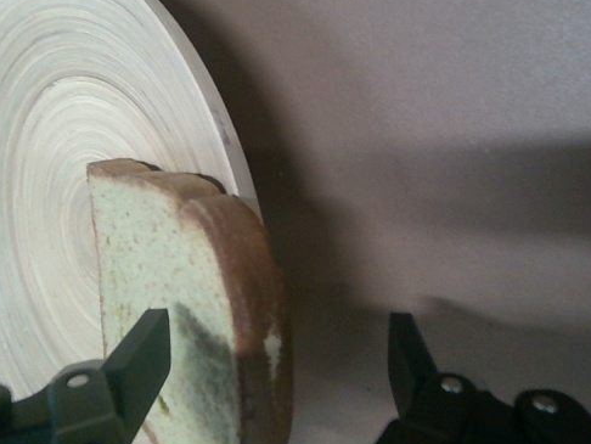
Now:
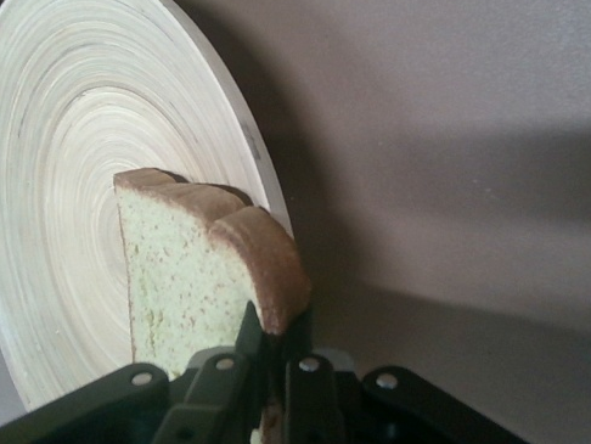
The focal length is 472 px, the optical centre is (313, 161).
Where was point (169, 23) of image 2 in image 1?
[141, 13]
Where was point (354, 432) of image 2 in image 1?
on the gripper
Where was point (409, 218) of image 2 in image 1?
[390, 228]
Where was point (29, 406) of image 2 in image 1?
out of view
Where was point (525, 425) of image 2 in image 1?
hidden
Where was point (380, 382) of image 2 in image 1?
on the gripper
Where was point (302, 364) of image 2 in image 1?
on the gripper
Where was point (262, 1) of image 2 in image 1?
out of view
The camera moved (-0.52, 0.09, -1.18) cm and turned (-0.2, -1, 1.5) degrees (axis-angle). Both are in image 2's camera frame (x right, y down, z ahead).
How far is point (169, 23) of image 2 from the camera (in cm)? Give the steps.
Match in image 1: (141, 13)
Lens distortion: small
Corrected for the turn = (141, 13) rotated by (0.2, 1, -1.5) degrees = (146, 17)
Disparity in x = 146 − 169 = -23 px
Pixels from centre = 146 − 313 = -167 px
Depth = (focal length × move right − pixels from centre × move ahead) ÷ disparity = (472 × (-0.52) − (-167) × (-1.18)) ÷ (-23) = (-245.44 − 197.06) ÷ (-23) = -442.5 ÷ (-23) = 19.2 cm
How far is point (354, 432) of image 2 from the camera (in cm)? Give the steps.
Match in image 1: it moves with the camera, so can't triangulate
Depth ≈ 10.8 cm
